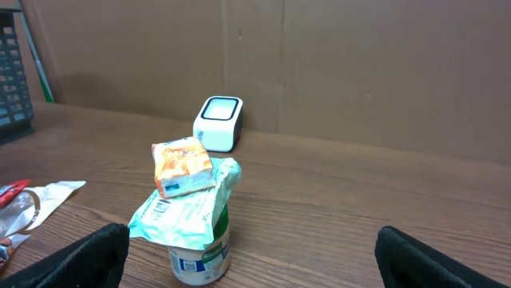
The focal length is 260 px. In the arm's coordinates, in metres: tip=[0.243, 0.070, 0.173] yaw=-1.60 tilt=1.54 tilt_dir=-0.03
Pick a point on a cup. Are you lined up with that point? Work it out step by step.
Cup: pixel (199, 256)
Going straight down, the gripper lands: below the image
Gap right in the image ~ -0.052 m
Gap up in the image ~ 0.107 m
Image right, in the arm's axes = (cos(yaw), sin(yaw)) = (cos(-1.60), sin(-1.60)) = (-0.029, -1.000)
Image up, in the arm's axes = (-sin(yaw), cos(yaw)) = (1.000, -0.029)
Move = gap right * image right + gap up * image up = -0.052 * (-0.029, -1.000) + 0.107 * (1.000, -0.029) = (0.109, 0.049) m
Goal = tip + move = (0.243, 0.070) + (0.109, 0.049) = (0.352, 0.119) m
Distance to move = sqrt(0.109**2 + 0.049**2) = 0.120 m
Lined up (within 0.02 m)? 0.120 >= 0.02, so no
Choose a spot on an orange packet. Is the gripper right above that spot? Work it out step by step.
Orange packet: pixel (182, 166)
Going straight down, the gripper lands: below the image
Gap right in the image ~ -0.067 m
Gap up in the image ~ 0.140 m
Image right, in the arm's axes = (cos(yaw), sin(yaw)) = (cos(-1.60), sin(-1.60)) = (-0.029, -1.000)
Image up, in the arm's axes = (-sin(yaw), cos(yaw)) = (1.000, -0.029)
Move = gap right * image right + gap up * image up = -0.067 * (-0.029, -1.000) + 0.140 * (1.000, -0.029) = (0.142, 0.063) m
Goal = tip + move = (0.243, 0.070) + (0.142, 0.063) = (0.385, 0.133) m
Distance to move = sqrt(0.142**2 + 0.063**2) = 0.155 m
Lined up (within 0.02 m)? 0.155 >= 0.02, so no
